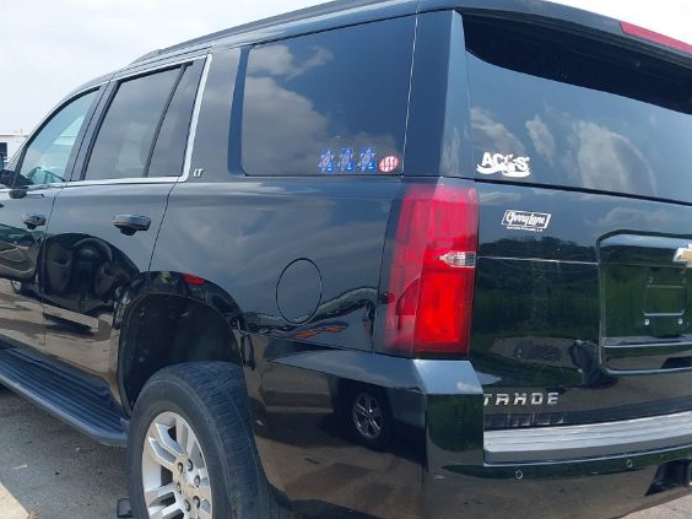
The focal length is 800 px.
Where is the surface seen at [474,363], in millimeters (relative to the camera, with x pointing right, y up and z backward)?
(346, -283, -2175)

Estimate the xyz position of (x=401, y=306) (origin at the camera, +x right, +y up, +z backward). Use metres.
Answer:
(0.15, -0.12, -2.14)

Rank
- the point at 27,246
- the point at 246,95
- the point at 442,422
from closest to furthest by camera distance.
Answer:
1. the point at 442,422
2. the point at 246,95
3. the point at 27,246

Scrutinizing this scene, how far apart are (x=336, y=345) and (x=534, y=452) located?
0.61 m

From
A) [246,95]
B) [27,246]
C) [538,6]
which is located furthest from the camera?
[27,246]

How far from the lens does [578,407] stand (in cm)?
239

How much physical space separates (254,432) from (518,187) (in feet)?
3.60

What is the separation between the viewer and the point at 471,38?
2.39 meters

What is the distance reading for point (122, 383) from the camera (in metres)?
3.29

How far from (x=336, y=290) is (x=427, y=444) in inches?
19.9

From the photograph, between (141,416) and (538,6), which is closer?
(538,6)

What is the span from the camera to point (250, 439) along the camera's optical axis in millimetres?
2617

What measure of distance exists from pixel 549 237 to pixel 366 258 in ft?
1.76

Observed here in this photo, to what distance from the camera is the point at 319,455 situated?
7.50 feet

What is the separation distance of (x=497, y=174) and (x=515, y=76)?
1.19ft

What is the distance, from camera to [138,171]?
11.4 ft

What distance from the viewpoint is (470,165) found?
2.26 meters

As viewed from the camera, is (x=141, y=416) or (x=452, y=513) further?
(x=141, y=416)

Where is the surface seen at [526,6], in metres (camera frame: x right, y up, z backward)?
(0.53, 0.73, -2.41)

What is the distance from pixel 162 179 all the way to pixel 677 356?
202 cm

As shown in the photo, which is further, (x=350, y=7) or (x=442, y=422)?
(x=350, y=7)

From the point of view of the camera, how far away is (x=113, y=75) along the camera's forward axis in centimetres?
399

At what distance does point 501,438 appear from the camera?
218 cm
